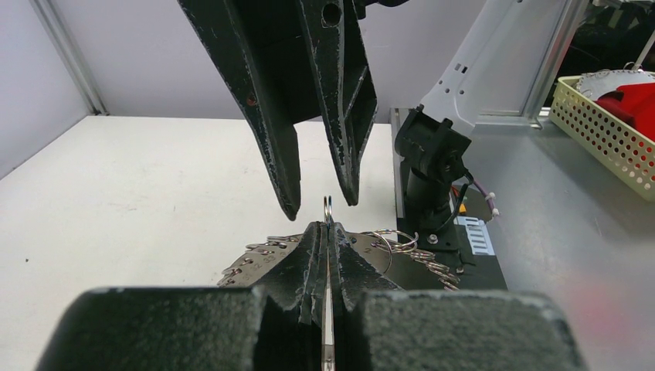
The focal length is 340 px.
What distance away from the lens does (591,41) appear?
6.144 feet

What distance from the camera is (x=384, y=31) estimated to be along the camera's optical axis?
64.2 centimetres

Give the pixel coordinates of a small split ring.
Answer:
[327,207]

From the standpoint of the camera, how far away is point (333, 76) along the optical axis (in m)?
0.147

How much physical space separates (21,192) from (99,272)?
0.272 meters

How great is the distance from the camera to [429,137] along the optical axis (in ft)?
1.371

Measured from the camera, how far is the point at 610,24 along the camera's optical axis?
6.368 feet

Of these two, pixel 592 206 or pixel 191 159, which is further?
pixel 191 159

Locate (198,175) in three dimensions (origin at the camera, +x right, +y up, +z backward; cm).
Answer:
(-23.4, 2.3, -58.6)

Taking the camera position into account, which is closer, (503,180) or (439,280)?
(439,280)

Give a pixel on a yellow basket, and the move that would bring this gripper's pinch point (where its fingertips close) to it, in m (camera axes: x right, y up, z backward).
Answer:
[610, 108], offset (0.480, 0.155, -0.418)

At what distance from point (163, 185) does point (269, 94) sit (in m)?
0.480

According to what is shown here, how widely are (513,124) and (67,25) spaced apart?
0.955 metres

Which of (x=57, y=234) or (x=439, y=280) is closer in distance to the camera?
(x=439, y=280)

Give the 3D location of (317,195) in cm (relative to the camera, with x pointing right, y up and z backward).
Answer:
(-2.3, -1.2, -53.3)

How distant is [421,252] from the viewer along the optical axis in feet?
1.447

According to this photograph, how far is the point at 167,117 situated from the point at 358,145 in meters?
0.703

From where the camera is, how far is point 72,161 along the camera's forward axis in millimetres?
628

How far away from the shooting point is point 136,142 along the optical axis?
0.673 meters
